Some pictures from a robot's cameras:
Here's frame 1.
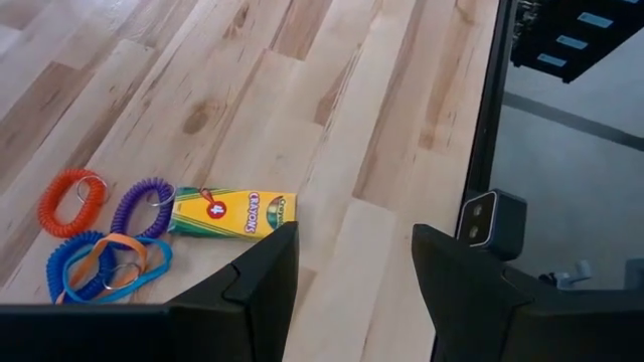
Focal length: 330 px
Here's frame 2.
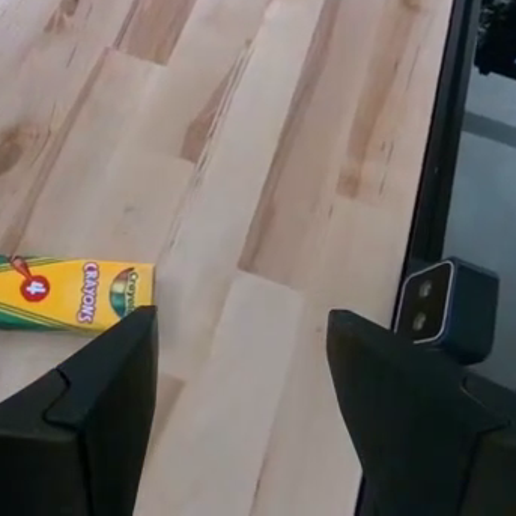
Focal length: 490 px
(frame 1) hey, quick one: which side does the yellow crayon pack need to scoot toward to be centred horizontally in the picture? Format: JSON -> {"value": "right"}
